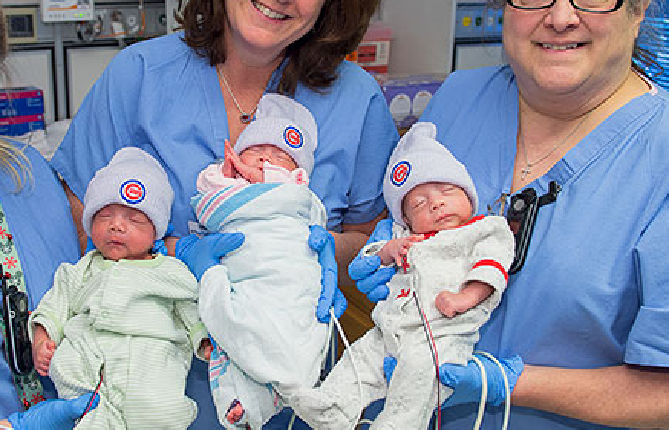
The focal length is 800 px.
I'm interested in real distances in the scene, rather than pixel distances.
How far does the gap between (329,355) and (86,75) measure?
220cm

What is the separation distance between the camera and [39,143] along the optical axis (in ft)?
9.74

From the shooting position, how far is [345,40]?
164cm

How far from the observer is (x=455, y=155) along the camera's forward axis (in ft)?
4.86

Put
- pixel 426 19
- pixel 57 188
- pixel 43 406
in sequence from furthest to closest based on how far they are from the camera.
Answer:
pixel 426 19 → pixel 57 188 → pixel 43 406

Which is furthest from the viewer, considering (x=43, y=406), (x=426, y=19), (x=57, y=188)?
(x=426, y=19)

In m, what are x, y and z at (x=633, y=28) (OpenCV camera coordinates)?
(0.46, -0.29, 1.30)

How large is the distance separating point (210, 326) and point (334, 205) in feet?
1.45

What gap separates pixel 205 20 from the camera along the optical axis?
1.64 m

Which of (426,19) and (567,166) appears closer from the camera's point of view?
(567,166)

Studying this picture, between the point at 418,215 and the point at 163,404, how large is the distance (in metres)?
0.52

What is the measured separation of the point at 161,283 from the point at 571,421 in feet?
2.26

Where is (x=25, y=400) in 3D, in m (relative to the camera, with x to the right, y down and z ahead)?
(-0.51, 0.31, 1.28)

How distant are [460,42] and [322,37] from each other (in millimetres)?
2318

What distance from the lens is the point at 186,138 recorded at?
5.11 feet

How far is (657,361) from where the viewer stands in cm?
120

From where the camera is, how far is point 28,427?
1191 millimetres

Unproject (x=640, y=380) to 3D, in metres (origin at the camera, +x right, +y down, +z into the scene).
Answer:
(0.45, 0.24, 1.25)

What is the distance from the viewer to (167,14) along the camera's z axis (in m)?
3.34

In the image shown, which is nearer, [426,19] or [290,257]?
[290,257]

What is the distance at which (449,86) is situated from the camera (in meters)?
1.59

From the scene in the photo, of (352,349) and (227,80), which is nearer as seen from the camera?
(352,349)

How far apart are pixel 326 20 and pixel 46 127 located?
196 centimetres
